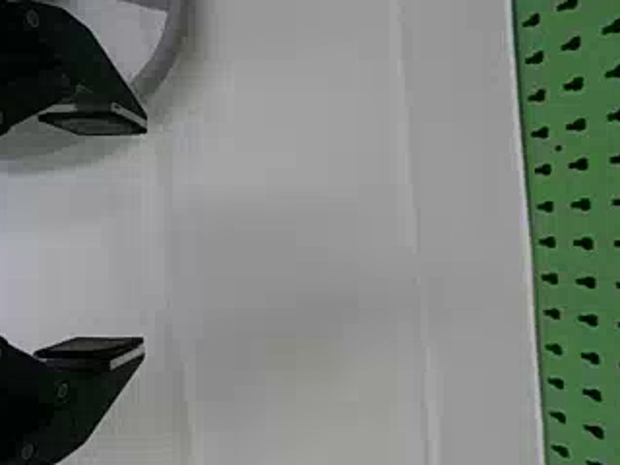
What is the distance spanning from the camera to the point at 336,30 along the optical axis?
438 mm

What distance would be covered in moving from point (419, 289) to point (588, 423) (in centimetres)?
30.3

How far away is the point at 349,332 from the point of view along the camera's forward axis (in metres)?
0.453

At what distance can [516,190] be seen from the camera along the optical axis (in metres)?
0.568

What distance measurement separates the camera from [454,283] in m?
0.517

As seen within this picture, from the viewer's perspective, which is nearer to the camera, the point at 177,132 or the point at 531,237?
the point at 177,132

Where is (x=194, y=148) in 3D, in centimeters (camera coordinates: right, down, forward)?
(-10.4, -7.6, 38.4)

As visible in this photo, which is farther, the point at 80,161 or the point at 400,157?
the point at 400,157

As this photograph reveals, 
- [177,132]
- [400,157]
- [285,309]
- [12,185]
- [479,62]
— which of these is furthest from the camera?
[479,62]

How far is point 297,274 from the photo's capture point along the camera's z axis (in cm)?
42.5

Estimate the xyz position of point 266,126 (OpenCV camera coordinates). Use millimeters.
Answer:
(-42, -102, 409)

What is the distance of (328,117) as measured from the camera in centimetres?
43.5

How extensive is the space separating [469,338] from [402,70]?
1.119 feet

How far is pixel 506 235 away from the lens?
22.06 inches

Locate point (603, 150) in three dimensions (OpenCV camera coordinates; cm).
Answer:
(35.0, -9.9, 48.2)

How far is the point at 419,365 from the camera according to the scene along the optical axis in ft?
1.621

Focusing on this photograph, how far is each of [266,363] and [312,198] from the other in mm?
171

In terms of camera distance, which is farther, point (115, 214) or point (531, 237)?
point (531, 237)

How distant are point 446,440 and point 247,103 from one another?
1.517 feet

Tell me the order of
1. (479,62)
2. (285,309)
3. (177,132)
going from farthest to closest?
1. (479,62)
2. (285,309)
3. (177,132)

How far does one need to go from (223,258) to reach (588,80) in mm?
476

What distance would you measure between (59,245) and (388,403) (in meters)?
0.373

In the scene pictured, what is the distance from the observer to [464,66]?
0.519 m
